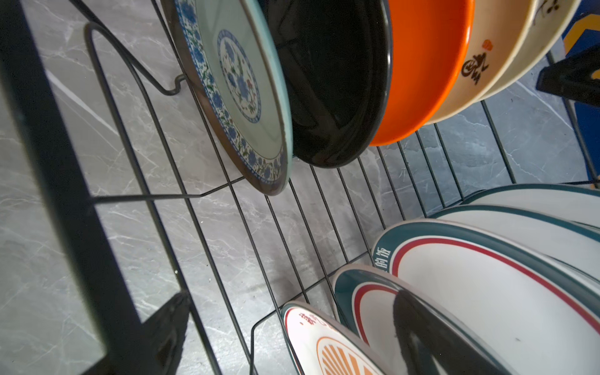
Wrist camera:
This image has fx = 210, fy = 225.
What's the camera's distance to the surface at <214, 293> in cm? Round it.
Answer: about 20cm
Who's farther from the camera here, the surface at <239, 294> or the surface at <384, 222>?
Answer: the surface at <384, 222>
Is the surface at <262, 272> more remote from the camera than the surface at <478, 138>?
Answer: nope
Who is nearer to the camera, the surface at <520, 135> or the surface at <430, 330>?
Answer: the surface at <430, 330>
